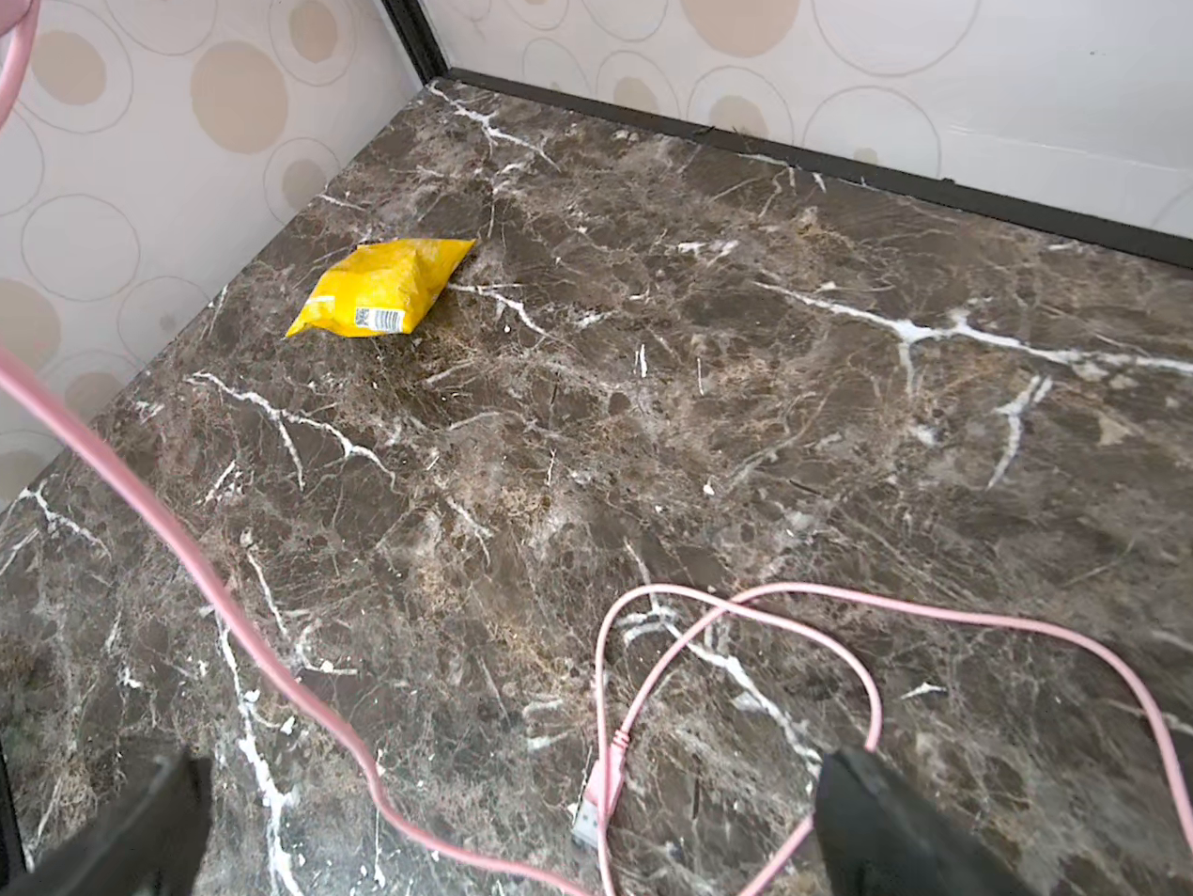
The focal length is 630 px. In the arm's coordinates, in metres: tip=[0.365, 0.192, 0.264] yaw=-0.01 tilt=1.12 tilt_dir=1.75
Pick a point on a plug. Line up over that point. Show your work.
Plug: pixel (589, 809)
Going straight down, the gripper lands at: (705, 859)
Gap right in the picture ~ -0.053 m
Gap up in the picture ~ 0.021 m
Picture right, in the arm's axes = (cos(yaw), sin(yaw)) = (cos(-0.01), sin(-0.01)) = (1.000, -0.010)
Picture up, in the arm's axes = (-sin(yaw), cos(yaw)) = (0.010, 1.000)
Move = gap right * picture right + gap up * picture up = -0.053 * (1.000, -0.010) + 0.021 * (0.010, 1.000) = (-0.053, 0.022) m
Target = tip + move = (0.365, 0.192) + (-0.053, 0.022) = (0.312, 0.214) m
Length of the move = sqrt((-0.053)**2 + 0.022**2) = 0.057 m
Lined up to begin with (within 0.02 m)? 0.057 >= 0.02, so no
